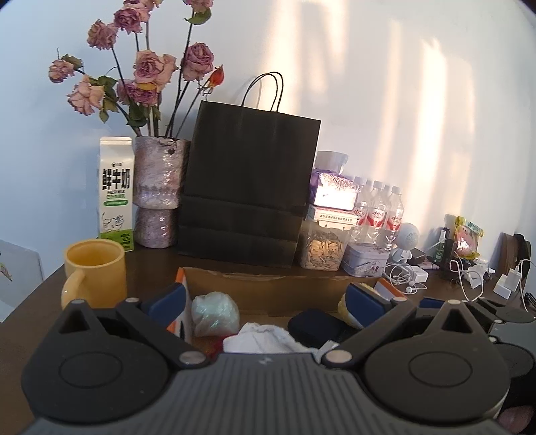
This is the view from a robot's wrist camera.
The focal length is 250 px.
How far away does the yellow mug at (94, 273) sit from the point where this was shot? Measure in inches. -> 10.2 in from the camera.
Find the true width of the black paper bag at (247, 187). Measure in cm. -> 25.9 cm wide.
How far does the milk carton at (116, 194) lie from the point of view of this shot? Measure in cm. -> I'd say 42.2 cm.
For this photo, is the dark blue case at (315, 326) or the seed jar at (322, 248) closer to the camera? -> It's the dark blue case.
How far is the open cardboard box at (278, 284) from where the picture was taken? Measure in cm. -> Roughly 35.8 cm from the viewpoint.
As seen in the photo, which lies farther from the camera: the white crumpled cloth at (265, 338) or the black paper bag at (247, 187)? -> Probably the black paper bag.
